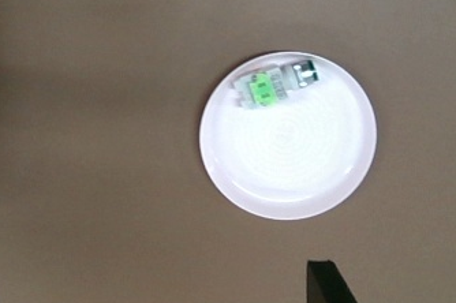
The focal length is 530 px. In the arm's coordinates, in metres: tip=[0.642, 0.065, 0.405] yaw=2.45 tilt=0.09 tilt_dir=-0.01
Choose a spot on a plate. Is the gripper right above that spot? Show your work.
Plate: pixel (287, 160)
Spot straight below the gripper: (199, 69)
Error right in the picture ≈ 0.095 m
Error up in the picture ≈ -0.101 m
Picture right, in the arm's axes = (cos(yaw), sin(yaw)) = (cos(2.45), sin(2.45)) = (-0.770, 0.638)
Picture up, in the arm's axes = (-sin(yaw), cos(yaw)) = (-0.638, -0.770)
Move = error right × picture right + error up × picture up = 0.095 × (-0.770, 0.638) + (-0.101) × (-0.638, -0.770) = (-0.009, 0.138) m
Goal = tip + move = (0.642, 0.065) + (-0.009, 0.138) = (0.633, 0.203) m
Length of the move = √((-0.009)² + 0.138²) = 0.138 m
Lined up (within 0.02 m)? 0.138 ≥ 0.02, so no
